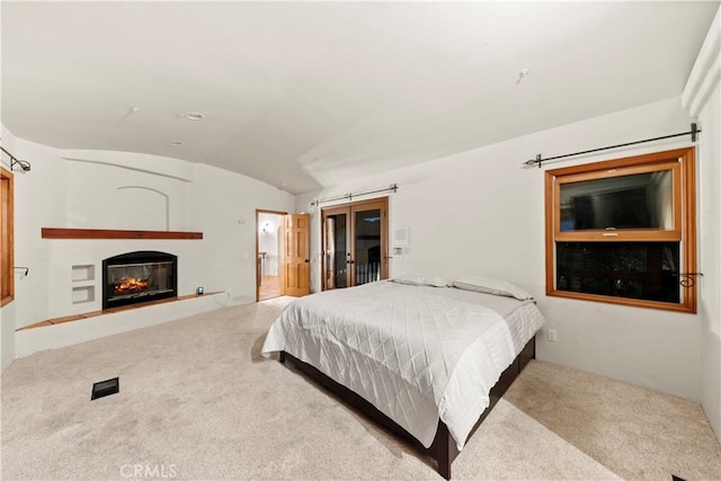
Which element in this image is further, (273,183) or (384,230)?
(273,183)

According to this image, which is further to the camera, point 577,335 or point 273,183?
point 273,183

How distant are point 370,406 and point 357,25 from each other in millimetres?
2530

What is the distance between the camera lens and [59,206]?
3.69m

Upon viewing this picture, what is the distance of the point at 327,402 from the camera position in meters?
2.21

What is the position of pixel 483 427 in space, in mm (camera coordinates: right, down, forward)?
(856, 1298, 1921)

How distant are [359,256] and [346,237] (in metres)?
0.50

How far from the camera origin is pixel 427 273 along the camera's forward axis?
4.01 metres

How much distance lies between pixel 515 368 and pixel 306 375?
1939 mm

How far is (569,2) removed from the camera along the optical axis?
1.49 metres

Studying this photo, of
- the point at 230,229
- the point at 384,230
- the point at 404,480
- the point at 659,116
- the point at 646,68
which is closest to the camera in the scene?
the point at 404,480

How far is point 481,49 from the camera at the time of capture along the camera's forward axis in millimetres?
1839

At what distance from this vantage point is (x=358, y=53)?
6.33 feet

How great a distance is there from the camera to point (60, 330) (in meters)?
3.35

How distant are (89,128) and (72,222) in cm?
152

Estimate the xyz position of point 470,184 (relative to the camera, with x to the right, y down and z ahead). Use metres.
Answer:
(1.44, -0.74, 3.62)

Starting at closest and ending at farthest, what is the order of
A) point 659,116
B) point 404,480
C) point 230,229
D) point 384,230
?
point 404,480 → point 659,116 → point 384,230 → point 230,229

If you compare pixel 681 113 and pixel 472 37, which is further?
pixel 681 113

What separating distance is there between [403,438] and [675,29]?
3.03m

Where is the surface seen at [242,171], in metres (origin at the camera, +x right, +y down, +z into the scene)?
(-2.29, -1.34, 5.38)

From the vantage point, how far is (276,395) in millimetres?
2293

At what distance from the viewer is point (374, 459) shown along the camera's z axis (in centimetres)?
165

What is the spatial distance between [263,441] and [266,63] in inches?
103
